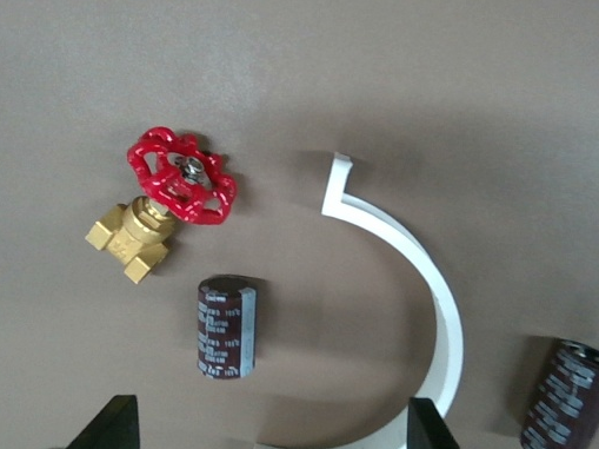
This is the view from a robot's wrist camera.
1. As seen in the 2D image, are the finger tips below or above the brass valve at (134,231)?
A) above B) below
B)
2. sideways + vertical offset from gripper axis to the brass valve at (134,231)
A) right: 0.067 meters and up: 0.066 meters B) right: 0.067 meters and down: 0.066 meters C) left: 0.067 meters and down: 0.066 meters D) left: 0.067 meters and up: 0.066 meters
D)
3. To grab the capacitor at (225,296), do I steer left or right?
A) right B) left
B)
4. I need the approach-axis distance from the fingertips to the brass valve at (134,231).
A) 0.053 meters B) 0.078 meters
A)
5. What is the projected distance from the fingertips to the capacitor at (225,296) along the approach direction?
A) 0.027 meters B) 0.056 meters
B)
